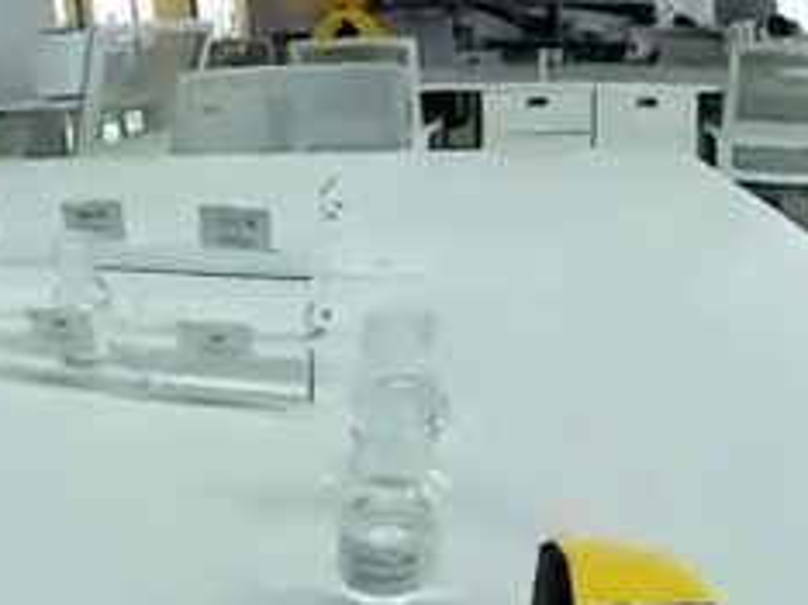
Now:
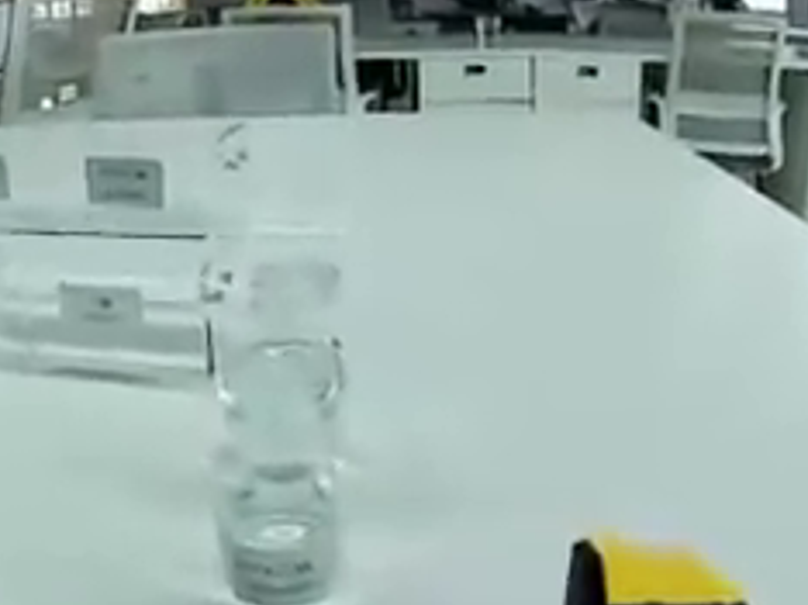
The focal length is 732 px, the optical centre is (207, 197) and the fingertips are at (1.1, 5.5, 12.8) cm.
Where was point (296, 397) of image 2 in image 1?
[408, 422]
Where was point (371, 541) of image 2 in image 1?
[464, 541]
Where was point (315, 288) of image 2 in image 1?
[417, 330]
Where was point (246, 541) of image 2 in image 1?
[362, 537]
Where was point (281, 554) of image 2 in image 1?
[391, 548]
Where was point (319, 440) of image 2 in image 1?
[424, 457]
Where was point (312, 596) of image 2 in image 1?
[415, 584]
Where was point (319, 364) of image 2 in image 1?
[429, 396]
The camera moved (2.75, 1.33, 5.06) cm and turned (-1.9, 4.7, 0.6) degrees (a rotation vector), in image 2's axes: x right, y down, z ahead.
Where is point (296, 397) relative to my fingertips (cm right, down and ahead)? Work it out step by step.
In image 1: (408, 422)
Lens distortion: too large to triangulate
Estimated depth ≈ 21.2 cm
Right of the camera ≈ 2.7 cm
Down from the camera ≈ 6.0 cm
Offset = (right, down, depth) - fingertips = (2.7, 6.0, 21.2) - (1.1, 5.5, 12.8) = (1.6, 0.5, 8.4) cm
Between the fingers? no
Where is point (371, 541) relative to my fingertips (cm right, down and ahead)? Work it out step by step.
In image 1: (464, 541)
Lens distortion: too large to triangulate
Estimated depth ≈ 25.6 cm
Right of the camera ≈ 6.4 cm
Down from the camera ≈ 13.3 cm
Offset = (right, down, depth) - fingertips = (6.4, 13.3, 25.6) - (1.1, 5.5, 12.8) = (5.3, 7.8, 12.8) cm
Between the fingers? no
